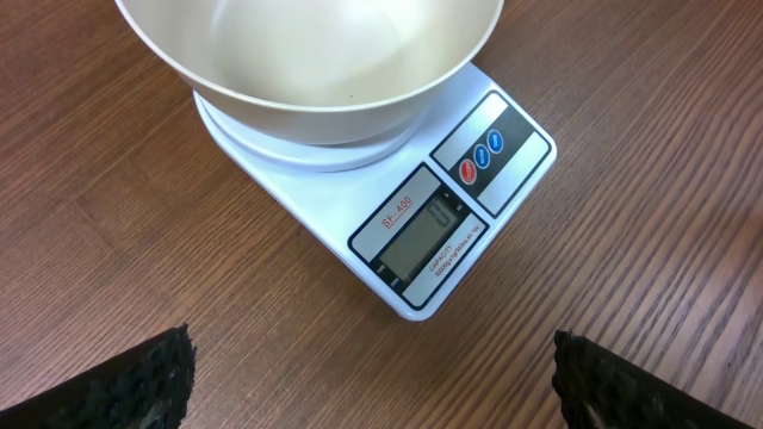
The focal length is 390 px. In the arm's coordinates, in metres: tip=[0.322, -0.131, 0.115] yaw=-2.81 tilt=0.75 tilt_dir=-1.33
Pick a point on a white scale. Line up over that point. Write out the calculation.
White scale: pixel (407, 198)
Going straight down, the gripper lands at: (358, 341)
Error right in the picture ≈ 0.025 m
Error up in the picture ≈ 0.079 m
Picture right, in the arm's axes = (cos(yaw), sin(yaw)) = (cos(-2.81), sin(-2.81)) = (-0.946, -0.326)
Picture up, in the arm's axes = (-sin(yaw), cos(yaw)) = (0.326, -0.946)
Move = error right × picture right + error up × picture up = 0.025 × (-0.946, -0.326) + 0.079 × (0.326, -0.946) = (0.002, -0.083) m
New position = tip + move = (0.322, -0.131) + (0.002, -0.083) = (0.324, -0.214) m
Distance to move = √(0.002² + (-0.083)²) = 0.083 m
Lined up already (within 0.02 m)? 0.083 ≥ 0.02, so no
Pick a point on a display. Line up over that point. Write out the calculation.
Display: pixel (430, 228)
Going straight down, the gripper lands at: (358, 341)
Error right in the picture ≈ 0.040 m
Error up in the picture ≈ 0.063 m
Picture right, in the arm's axes = (cos(yaw), sin(yaw)) = (cos(-2.81), sin(-2.81)) = (-0.946, -0.326)
Picture up, in the arm's axes = (-sin(yaw), cos(yaw)) = (0.326, -0.946)
Move = error right × picture right + error up × picture up = 0.040 × (-0.946, -0.326) + 0.063 × (0.326, -0.946) = (-0.017, -0.073) m
New position = tip + move = (0.322, -0.131) + (-0.017, -0.073) = (0.305, -0.204) m
Distance to move = √((-0.017)² + (-0.073)²) = 0.075 m
Lined up already (within 0.02 m)? 0.075 ≥ 0.02, so no
